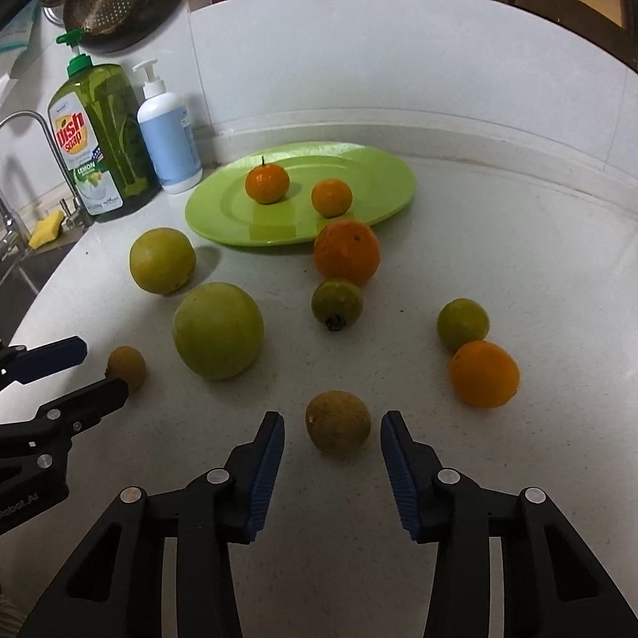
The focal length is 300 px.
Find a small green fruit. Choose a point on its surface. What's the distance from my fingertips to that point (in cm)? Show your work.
Where the fingertips would meet: at (334, 420), depth ≈ 12.9 cm
Small green fruit: at (337, 300), depth ≈ 15.8 cm
Ahead = object depth − fingertip depth = 15.8 − 12.9 = 2.9 cm
Right of the fingertips ≈ 0.2 cm
Down from the fingertips ≈ -5.6 cm
Total distance = √(ahead² + right² + down²) = √(2.9² + 0.2² + (-5.6)²) = 6.3 cm
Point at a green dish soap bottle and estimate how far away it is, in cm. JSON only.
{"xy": [124, 175], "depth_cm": 26.6}
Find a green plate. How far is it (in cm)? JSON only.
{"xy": [220, 211], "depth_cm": 24.8}
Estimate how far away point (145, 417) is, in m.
0.147
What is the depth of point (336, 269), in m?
0.171
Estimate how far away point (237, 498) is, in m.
0.070
